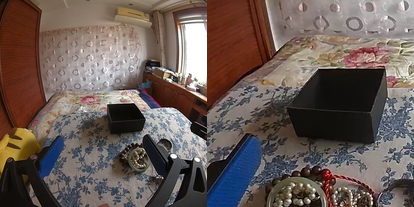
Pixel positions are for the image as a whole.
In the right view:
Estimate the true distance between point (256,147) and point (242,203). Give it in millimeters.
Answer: 225 mm
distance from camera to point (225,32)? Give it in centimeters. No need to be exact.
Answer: 124 cm
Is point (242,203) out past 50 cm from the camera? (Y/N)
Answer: N
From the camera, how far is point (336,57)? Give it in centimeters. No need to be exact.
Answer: 137 cm
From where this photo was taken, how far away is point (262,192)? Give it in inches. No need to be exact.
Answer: 12 in
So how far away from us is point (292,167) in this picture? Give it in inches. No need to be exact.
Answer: 13 in
